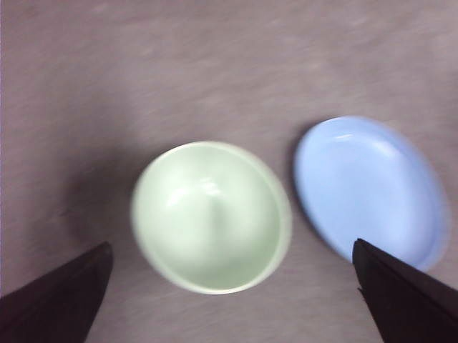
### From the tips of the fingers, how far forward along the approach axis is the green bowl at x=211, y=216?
Around 19.6 centimetres forward.

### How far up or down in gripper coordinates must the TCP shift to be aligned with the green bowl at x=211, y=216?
Move 9.1 centimetres down.

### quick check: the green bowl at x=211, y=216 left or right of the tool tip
It's left for the green bowl at x=211, y=216.

